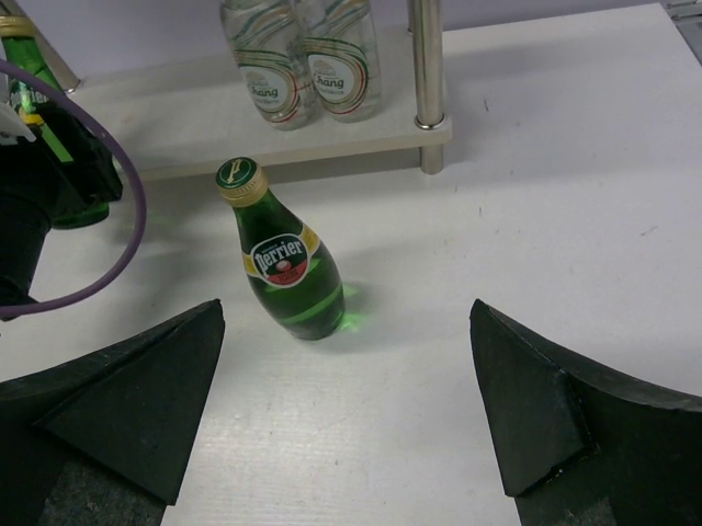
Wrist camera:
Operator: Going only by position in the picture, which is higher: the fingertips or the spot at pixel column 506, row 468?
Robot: In the picture, the fingertips appear higher than the spot at pixel column 506, row 468.
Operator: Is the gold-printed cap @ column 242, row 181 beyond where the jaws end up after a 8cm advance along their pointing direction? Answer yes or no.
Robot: Yes
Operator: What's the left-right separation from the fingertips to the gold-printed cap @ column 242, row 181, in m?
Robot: About 0.06m to the left, I think.
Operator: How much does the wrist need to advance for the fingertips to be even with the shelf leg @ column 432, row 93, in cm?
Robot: Around 28cm to go.
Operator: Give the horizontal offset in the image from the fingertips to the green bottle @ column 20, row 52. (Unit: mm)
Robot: 289mm to the left, more or less.
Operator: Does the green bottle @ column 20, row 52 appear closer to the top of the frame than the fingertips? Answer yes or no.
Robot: Yes.
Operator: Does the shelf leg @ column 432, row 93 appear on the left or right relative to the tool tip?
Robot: I'm going with right.
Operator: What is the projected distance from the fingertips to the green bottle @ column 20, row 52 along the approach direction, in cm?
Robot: Something like 29cm.
